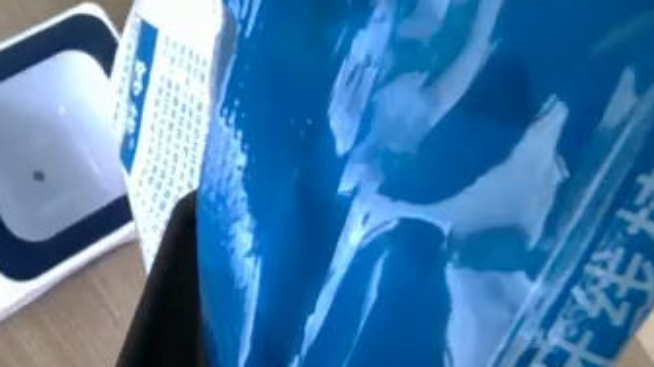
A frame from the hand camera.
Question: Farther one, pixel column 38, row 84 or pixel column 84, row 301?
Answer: pixel column 84, row 301

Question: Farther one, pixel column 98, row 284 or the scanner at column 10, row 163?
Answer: pixel column 98, row 284

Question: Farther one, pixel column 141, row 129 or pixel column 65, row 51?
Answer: pixel column 65, row 51

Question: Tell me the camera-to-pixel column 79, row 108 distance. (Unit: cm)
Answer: 23.8

